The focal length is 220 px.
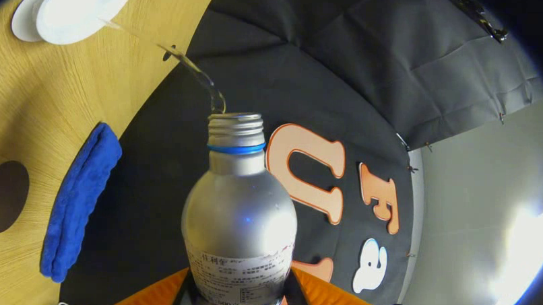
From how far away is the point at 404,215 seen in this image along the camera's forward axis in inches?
34.43

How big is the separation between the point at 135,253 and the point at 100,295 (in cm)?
14.6

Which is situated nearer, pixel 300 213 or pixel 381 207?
pixel 300 213

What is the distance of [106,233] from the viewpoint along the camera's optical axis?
0.30 m

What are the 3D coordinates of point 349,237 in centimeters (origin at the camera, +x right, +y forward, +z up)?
(24.7, 58.0, -28.1)

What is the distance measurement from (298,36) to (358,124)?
445 mm

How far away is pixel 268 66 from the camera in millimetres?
603

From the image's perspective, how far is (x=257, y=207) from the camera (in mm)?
81

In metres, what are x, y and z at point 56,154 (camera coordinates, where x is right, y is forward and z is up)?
(-0.285, 0.184, 0.009)

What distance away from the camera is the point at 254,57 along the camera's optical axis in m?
0.59

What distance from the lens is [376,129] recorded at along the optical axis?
0.89 meters

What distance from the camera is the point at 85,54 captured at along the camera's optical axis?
6.17 inches

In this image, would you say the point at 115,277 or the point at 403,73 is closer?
the point at 115,277

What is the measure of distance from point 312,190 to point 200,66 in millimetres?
491

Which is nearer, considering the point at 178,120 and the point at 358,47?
the point at 178,120

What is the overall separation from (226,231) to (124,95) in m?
0.41

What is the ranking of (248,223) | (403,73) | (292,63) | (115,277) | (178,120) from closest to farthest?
1. (248,223)
2. (115,277)
3. (178,120)
4. (292,63)
5. (403,73)

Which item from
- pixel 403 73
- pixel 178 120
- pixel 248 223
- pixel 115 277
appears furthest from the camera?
pixel 403 73

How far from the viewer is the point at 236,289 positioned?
7.9 cm

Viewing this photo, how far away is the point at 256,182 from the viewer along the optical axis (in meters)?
0.09

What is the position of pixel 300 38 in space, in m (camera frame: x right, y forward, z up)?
(0.125, 0.709, 0.491)

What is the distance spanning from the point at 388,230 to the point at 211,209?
889 mm

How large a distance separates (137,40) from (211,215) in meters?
0.35
